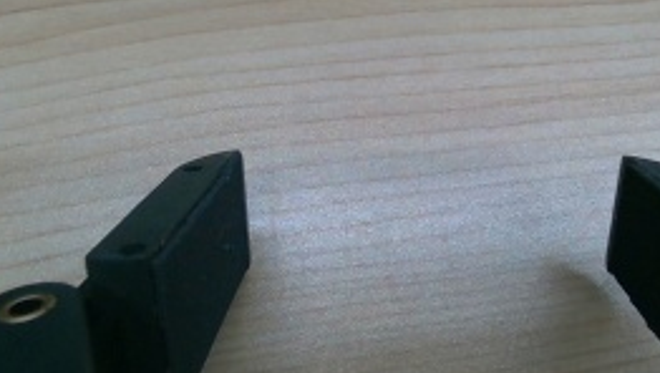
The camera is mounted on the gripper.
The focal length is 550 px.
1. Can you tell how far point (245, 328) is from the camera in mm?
Maybe 105 mm.
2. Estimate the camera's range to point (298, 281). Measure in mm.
About 108 mm from the camera.
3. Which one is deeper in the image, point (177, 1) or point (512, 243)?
Point (177, 1) is further.
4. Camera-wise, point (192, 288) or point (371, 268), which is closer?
Point (192, 288) is in front.
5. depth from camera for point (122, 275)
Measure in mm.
65 mm, roughly.
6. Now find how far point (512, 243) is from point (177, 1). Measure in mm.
Roughly 101 mm.
